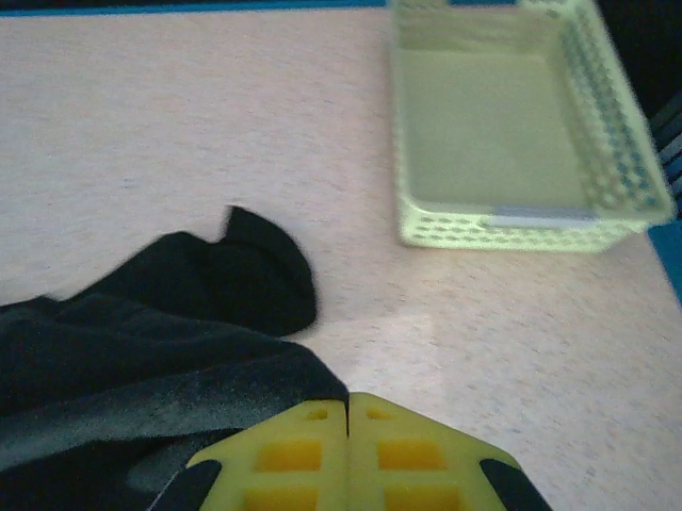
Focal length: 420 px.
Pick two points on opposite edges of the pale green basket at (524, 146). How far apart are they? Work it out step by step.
Physical span ≈ 21.5 cm
Edge pixels: (394, 126), (647, 126)
Span in the image = 647 − 394 = 253 px
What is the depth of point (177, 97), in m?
0.45
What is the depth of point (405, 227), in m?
0.35
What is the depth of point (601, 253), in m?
0.39
